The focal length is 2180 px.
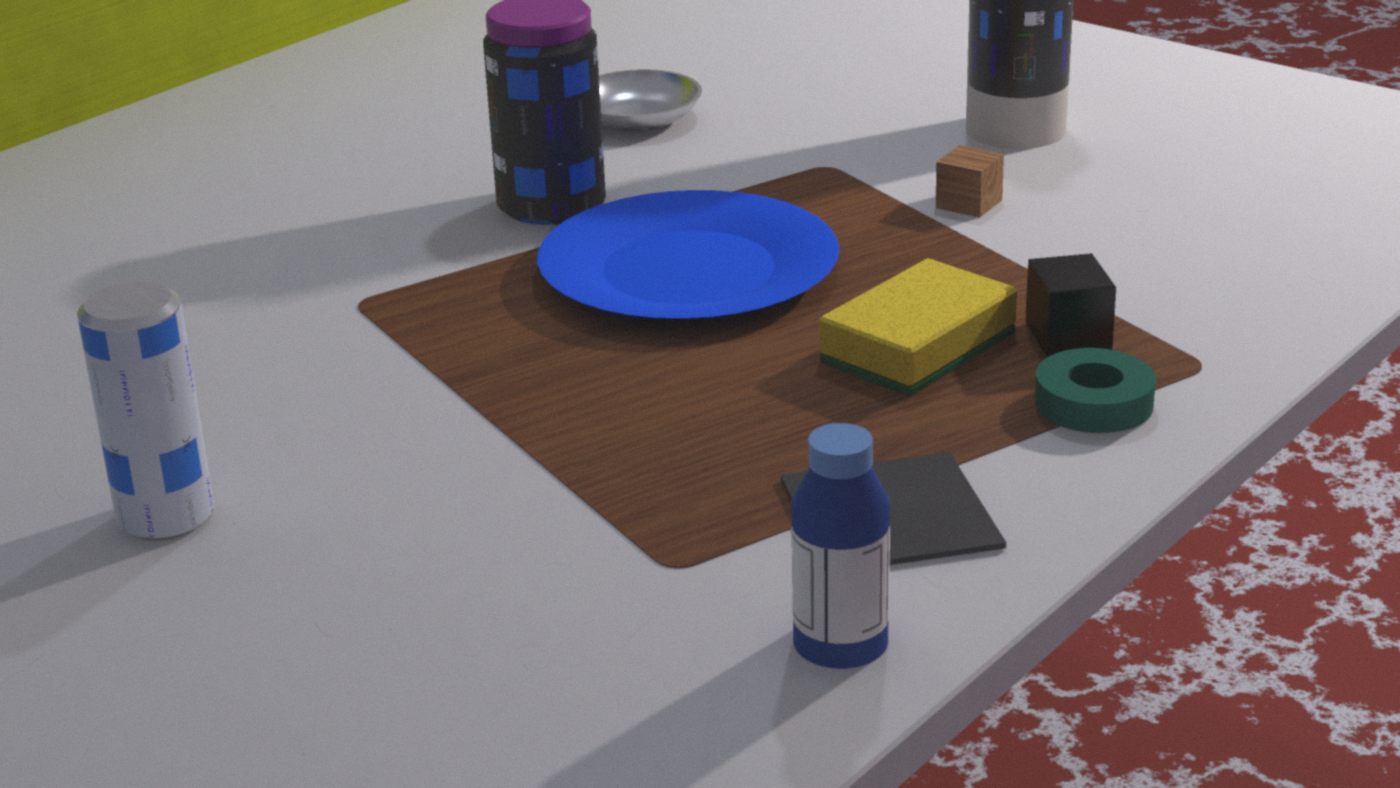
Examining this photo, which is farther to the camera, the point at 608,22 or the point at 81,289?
the point at 608,22

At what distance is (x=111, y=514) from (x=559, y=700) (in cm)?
31.6

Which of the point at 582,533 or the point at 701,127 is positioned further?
the point at 701,127

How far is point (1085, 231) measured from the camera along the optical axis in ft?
4.896

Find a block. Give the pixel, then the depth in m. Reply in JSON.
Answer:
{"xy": [969, 181], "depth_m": 1.510}

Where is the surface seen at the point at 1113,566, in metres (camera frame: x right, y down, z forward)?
(0.216, 0.090, 1.141)

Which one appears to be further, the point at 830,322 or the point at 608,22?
the point at 608,22

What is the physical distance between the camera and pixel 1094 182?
5.135ft

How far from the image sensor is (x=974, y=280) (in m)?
1.357

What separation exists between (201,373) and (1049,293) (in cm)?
52.2

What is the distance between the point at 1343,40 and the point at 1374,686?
6.080 feet

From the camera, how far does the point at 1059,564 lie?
1.133 m

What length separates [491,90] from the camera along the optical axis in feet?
4.911

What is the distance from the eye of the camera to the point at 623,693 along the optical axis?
1.047 meters

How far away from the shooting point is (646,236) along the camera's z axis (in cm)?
149.5

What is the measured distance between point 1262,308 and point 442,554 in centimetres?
55.9

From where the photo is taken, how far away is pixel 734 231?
4.907 feet

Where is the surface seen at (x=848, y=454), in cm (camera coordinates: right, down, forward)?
(6.9, 2.8, 101.1)
